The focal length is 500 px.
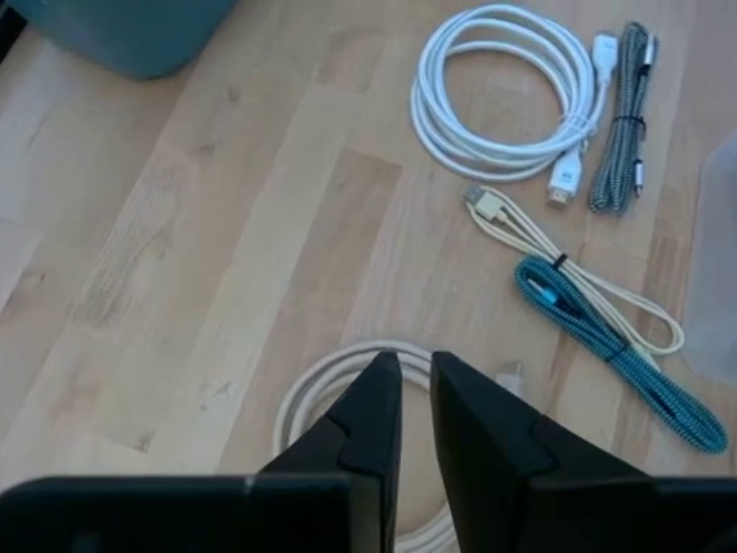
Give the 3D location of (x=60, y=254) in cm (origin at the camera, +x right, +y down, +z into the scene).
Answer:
(-22.5, -1.6, 35.9)

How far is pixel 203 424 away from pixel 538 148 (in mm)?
301

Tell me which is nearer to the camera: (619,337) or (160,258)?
(619,337)

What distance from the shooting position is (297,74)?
40.2 cm

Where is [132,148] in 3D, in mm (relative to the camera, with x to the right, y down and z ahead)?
(-184, -100, 384)

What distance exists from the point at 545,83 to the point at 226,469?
1.209 ft

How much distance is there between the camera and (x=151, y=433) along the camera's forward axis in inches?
12.61

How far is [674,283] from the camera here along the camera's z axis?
1.130 ft

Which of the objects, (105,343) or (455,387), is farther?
(105,343)

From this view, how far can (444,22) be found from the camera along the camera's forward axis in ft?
1.361

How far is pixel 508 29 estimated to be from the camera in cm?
39.9

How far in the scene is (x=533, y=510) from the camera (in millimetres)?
56

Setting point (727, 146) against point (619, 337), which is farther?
point (727, 146)

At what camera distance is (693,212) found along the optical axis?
0.360 meters

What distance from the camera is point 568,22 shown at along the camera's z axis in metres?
0.412

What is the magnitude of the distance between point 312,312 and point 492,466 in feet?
0.920

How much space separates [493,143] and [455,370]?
299 mm
